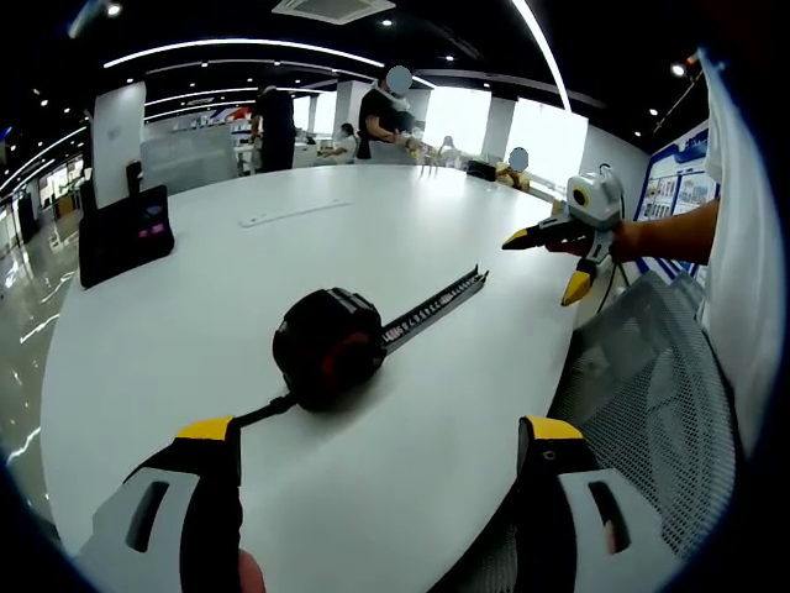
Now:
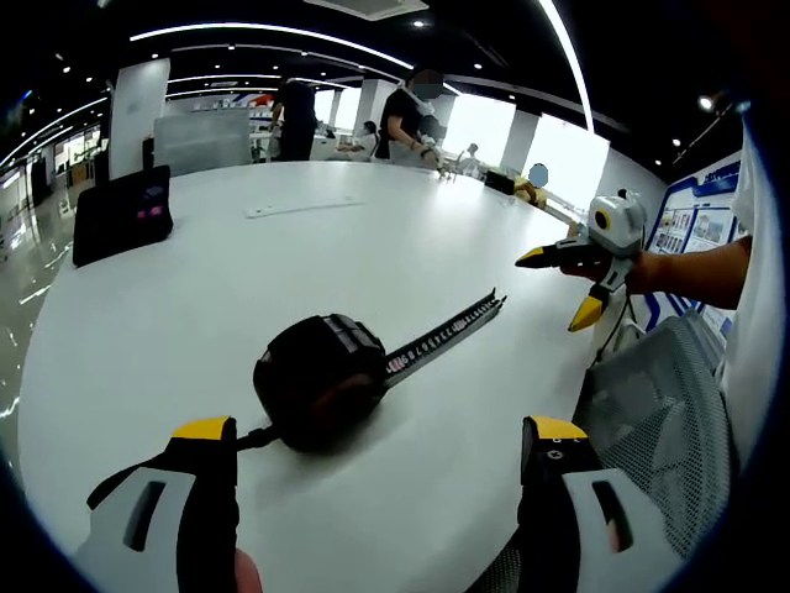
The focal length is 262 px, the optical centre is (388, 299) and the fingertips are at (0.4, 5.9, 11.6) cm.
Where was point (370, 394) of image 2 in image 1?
[371, 356]
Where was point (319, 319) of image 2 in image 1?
[323, 291]
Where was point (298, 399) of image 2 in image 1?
[309, 358]
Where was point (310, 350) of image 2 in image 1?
[318, 316]
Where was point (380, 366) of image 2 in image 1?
[378, 331]
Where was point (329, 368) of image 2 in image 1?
[334, 330]
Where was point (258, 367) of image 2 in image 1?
[277, 337]
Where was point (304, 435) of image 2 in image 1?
[315, 393]
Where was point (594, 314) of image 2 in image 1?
[584, 287]
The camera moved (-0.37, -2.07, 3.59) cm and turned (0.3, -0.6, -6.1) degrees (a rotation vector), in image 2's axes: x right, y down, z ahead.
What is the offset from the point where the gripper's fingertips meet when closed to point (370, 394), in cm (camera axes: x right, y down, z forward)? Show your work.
Same point in image 1: (371, 356)
Lens distortion: too large to triangulate
Estimated depth ~ 17.3 cm
Right of the camera ~ -1.2 cm
Down from the camera ~ 6.6 cm
From the fingertips = (right, down, depth) - fingertips = (-1.2, 6.6, 17.3) - (0.4, 5.9, 11.6) = (-1.6, 0.7, 5.7) cm
Between the fingers? no
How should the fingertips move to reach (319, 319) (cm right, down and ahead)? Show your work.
Same point in image 1: (323, 291)
Lens distortion: small
Without the rotation = (323, 291) rotated by (-0.3, 0.6, 6.1) degrees = (327, 286)
Disparity in y = 286 - 319 = -33 px
Pixels from centre = 286 - 299 = -13 px
Depth = (focal length * move down - pixels from centre * move ahead) / disparity = (262 * (-2.07) - (-13) * 3.59) / (-33) = (-542.34 - (-46.67)) / (-33) = -495.67 / (-33) = 15.0 cm
Right of the camera ~ -4.1 cm
Down from the camera ~ 1.2 cm
From the fingertips = (right, down, depth) - fingertips = (-4.1, 1.2, 15.0) - (0.4, 5.9, 11.6) = (-4.5, -4.7, 3.4) cm
Between the fingers? no
